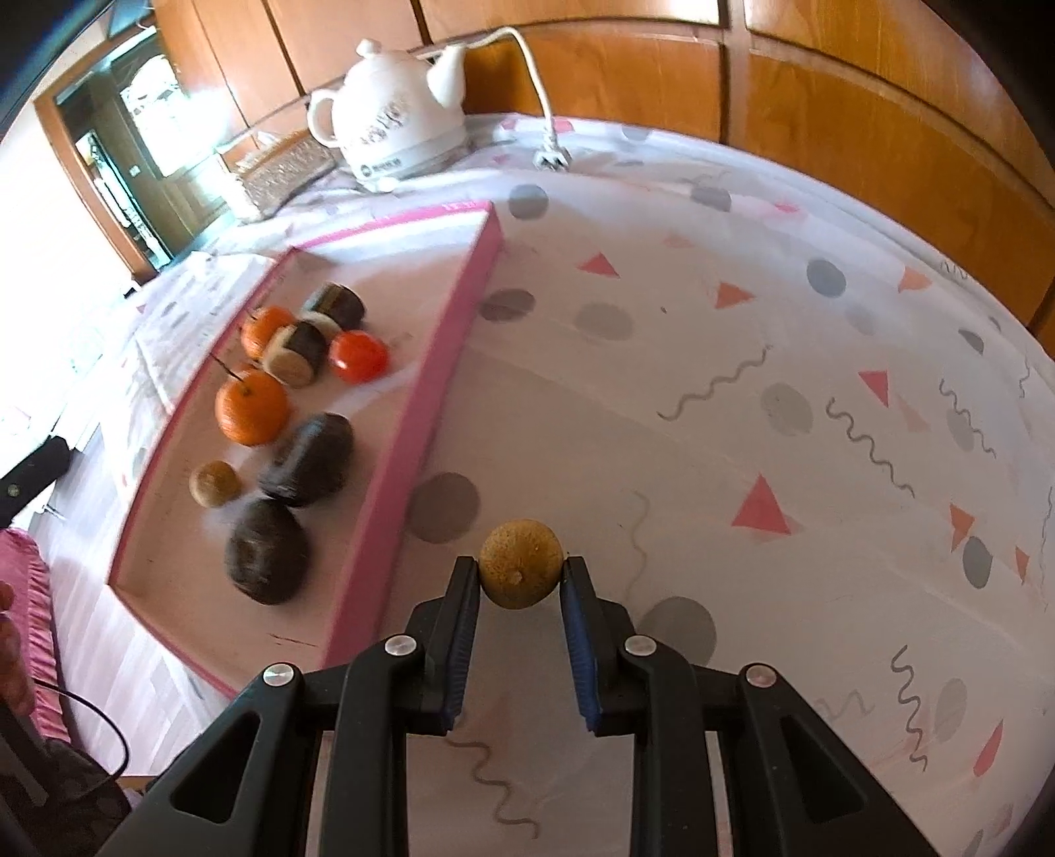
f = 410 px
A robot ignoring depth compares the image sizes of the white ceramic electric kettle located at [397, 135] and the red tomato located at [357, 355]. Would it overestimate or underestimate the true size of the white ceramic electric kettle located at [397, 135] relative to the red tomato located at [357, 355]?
Underestimate
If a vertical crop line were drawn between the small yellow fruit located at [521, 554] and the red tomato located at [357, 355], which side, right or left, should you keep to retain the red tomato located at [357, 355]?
Left
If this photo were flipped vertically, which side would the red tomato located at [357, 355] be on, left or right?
Left
